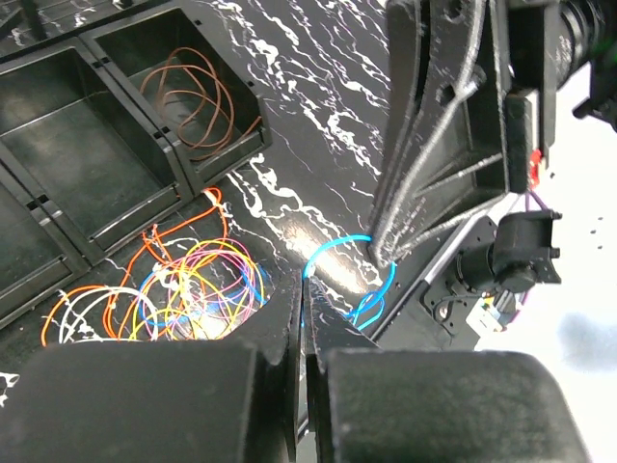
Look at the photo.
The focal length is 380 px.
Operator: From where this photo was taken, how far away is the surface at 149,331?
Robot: 37.9 centimetres, roughly.
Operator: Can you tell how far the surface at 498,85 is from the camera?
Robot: Somewhere near 16.2 centimetres.
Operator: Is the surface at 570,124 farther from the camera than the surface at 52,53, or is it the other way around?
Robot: That would be the surface at 570,124.
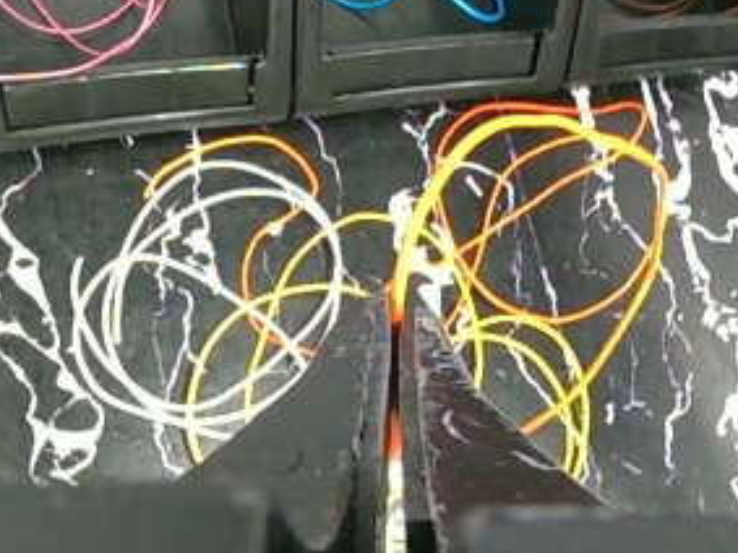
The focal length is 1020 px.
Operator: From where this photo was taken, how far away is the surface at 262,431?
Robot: 9.7 centimetres, roughly.
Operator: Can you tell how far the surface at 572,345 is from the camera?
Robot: Somewhere near 43.9 centimetres.
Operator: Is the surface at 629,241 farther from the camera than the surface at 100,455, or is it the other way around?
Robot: That would be the surface at 629,241.
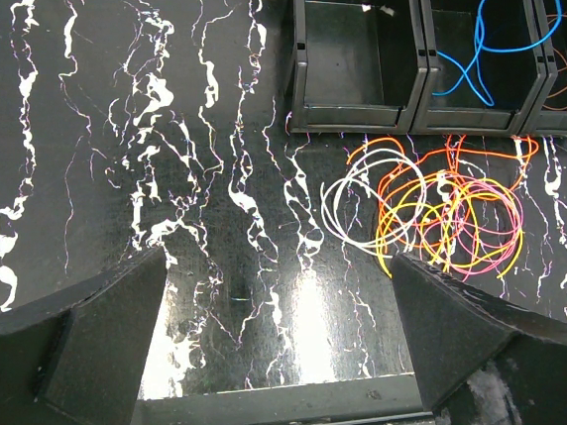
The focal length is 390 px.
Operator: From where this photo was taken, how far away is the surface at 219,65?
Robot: 40.5 centimetres, roughly.
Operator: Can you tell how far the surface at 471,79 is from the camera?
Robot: Somewhere near 43.7 centimetres.
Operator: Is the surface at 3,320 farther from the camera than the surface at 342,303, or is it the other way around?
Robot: That would be the surface at 342,303.
